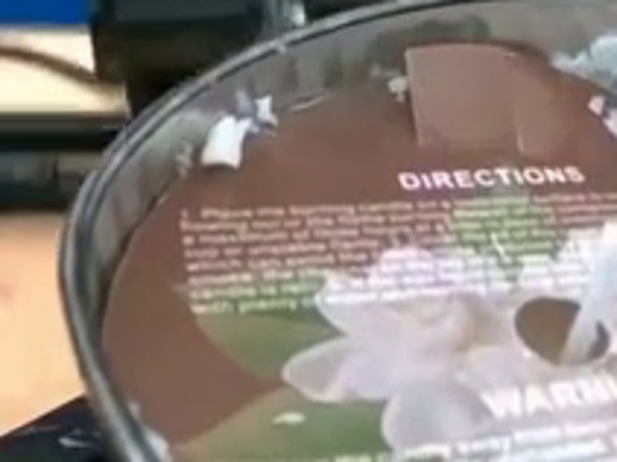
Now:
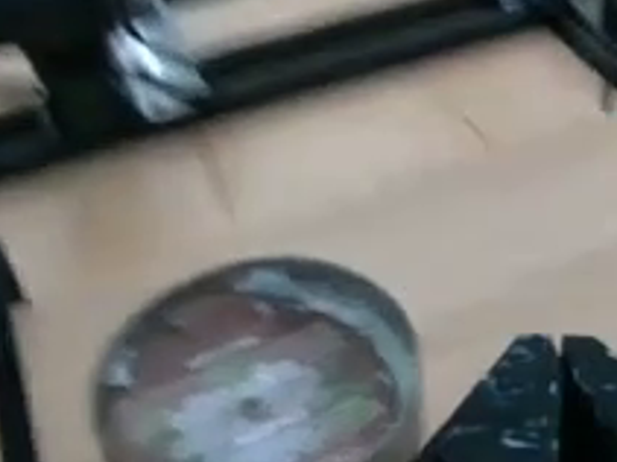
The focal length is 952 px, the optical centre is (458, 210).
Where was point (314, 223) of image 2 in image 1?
out of view
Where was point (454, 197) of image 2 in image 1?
out of view
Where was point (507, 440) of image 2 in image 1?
on the gripper
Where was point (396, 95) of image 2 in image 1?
hidden
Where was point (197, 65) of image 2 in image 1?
hidden
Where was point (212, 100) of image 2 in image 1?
hidden
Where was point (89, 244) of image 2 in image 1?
hidden
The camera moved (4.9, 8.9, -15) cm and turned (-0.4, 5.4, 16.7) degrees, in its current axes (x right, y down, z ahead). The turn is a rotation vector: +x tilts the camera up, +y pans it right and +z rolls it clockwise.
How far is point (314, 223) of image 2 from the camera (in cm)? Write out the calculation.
Match in image 1: out of view, so can't triangulate
Estimated depth ≈ 39.2 cm
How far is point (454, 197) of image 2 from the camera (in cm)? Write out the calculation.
Match in image 1: out of view, so can't triangulate
Estimated depth ≈ 40.3 cm
